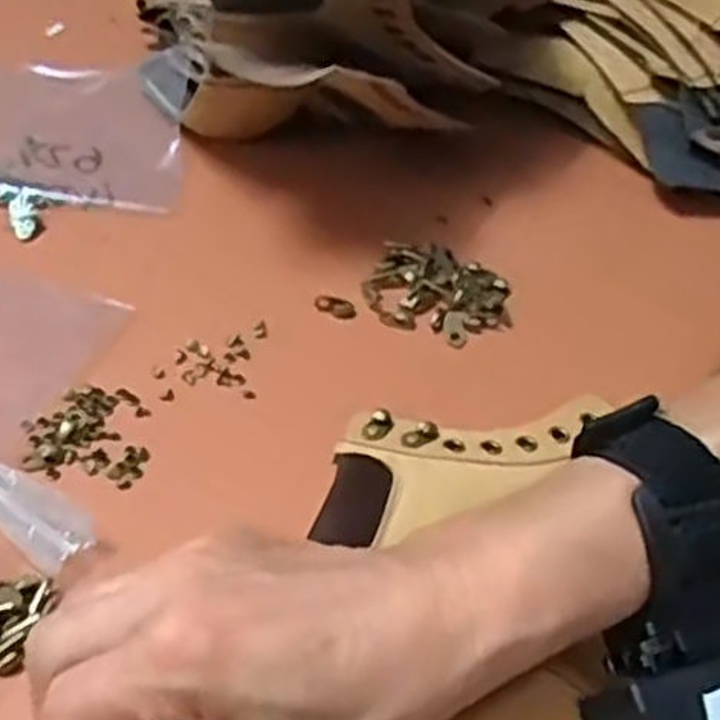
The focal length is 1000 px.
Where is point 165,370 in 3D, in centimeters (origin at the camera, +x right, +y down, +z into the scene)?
(-8.5, 0.5, 43.9)

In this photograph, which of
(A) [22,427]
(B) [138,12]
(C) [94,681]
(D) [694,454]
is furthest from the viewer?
(B) [138,12]

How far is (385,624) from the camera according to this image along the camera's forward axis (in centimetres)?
24.7

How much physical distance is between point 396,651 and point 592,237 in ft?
1.264

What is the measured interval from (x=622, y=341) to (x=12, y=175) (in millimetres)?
357

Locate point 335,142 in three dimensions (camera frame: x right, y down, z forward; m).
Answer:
(-0.015, -0.124, 0.599)

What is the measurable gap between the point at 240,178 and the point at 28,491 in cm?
26.1

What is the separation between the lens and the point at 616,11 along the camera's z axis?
59.3 centimetres

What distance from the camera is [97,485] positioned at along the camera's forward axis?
0.381m

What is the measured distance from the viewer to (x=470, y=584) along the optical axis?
0.838 feet

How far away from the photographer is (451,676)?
246mm

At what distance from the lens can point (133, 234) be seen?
1.694 feet

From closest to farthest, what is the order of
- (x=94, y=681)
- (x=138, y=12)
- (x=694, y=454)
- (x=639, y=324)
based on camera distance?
(x=94, y=681) < (x=694, y=454) < (x=639, y=324) < (x=138, y=12)

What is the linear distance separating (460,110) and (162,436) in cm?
29.7

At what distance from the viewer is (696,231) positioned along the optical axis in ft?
1.918

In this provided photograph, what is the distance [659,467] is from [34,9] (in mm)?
621

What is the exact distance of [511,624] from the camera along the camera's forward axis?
0.252m

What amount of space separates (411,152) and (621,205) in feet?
0.403

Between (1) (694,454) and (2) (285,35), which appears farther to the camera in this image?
(2) (285,35)

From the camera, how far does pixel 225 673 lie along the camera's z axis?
9.05 inches

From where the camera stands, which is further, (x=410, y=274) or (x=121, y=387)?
(x=410, y=274)

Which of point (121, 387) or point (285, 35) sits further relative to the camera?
point (285, 35)

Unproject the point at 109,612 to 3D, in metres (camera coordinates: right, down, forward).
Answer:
(-0.066, 0.066, 0.253)
